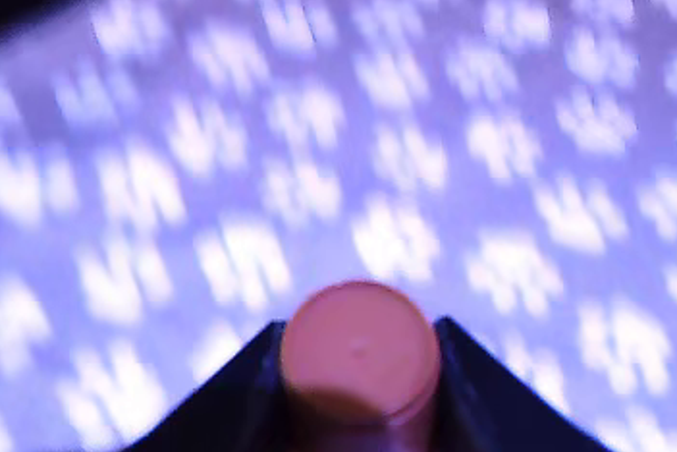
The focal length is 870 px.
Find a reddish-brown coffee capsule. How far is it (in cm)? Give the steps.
Location: (361, 354)
Edge pixels: (290, 409), (434, 409)
Size in the image = 434 - 290 = 144 px
Physical size ~ 1.8 cm
Distance = focal length * physical size / size in the image = 870 * 1.8 / 144 = 10.9 cm
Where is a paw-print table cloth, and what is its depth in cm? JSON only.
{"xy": [571, 70], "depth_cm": 39.2}
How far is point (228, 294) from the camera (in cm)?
30.3
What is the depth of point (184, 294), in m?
0.302
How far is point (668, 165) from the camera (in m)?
0.359
